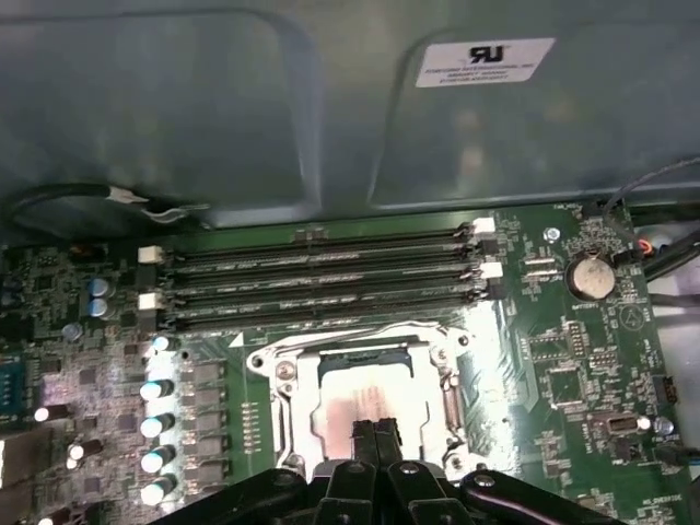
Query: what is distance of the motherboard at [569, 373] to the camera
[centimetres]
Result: 20.5 cm
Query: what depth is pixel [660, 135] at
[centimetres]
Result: 15.9 cm
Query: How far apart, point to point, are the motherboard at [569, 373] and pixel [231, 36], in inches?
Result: 7.9 in
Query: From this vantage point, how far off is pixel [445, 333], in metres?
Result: 0.202 m
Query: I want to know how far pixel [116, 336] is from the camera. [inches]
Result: 7.8 in
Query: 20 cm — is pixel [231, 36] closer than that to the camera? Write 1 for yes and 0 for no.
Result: 1
